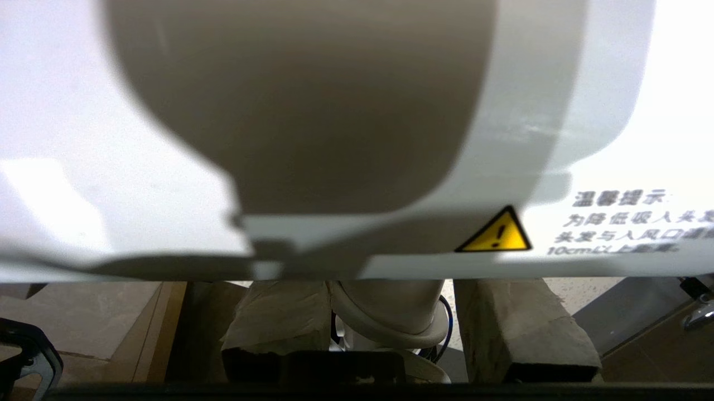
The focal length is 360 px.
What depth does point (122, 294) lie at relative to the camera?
1.268 m

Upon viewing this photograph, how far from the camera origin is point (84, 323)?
4.238 ft
